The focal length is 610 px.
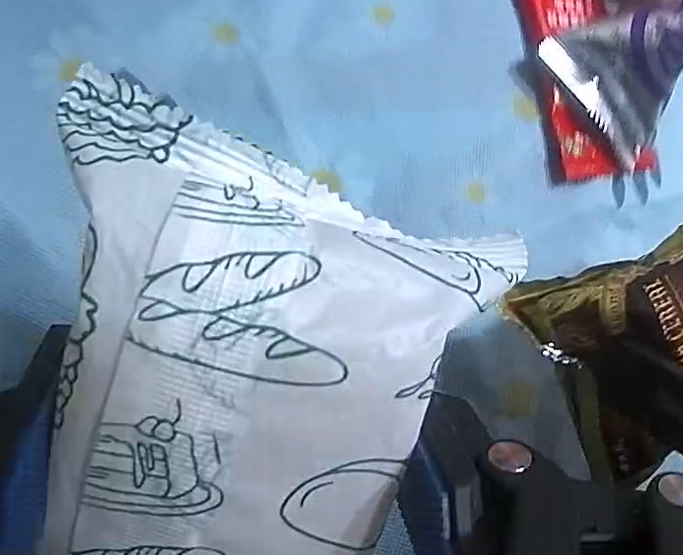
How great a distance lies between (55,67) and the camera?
17.1 centimetres

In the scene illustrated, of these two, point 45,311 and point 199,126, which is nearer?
point 199,126

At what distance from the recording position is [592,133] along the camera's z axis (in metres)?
0.233

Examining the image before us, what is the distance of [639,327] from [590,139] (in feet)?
0.375

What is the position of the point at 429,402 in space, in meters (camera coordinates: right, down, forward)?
(0.015, 0.021, 0.099)

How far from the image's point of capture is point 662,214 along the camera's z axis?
251mm

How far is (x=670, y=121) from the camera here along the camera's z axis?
26.1 centimetres

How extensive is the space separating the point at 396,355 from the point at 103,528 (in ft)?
0.179

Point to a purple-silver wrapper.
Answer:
[645,46]

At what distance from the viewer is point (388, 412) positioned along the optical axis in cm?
8.9

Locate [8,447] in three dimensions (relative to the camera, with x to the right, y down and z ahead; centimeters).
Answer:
(-4.6, 2.7, 7.6)

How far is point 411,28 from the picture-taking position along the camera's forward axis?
0.712ft

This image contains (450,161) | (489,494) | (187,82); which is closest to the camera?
(489,494)

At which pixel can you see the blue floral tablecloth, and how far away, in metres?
(221, 27), 0.192 metres

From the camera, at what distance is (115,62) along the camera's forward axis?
0.178 m

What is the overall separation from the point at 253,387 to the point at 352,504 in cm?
2.5

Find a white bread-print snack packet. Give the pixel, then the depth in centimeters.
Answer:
(251, 362), 8.7 centimeters

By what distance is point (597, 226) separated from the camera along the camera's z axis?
236mm

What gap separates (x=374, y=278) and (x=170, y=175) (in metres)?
0.035
